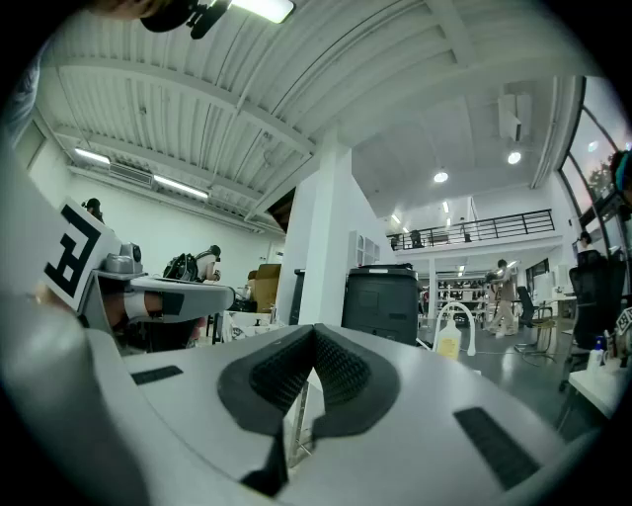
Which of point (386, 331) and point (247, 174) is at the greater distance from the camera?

Point (247, 174)

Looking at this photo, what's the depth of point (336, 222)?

110 cm

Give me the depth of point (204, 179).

219 cm

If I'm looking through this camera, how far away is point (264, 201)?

279 cm

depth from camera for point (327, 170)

126 cm

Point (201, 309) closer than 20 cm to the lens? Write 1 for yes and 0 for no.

1

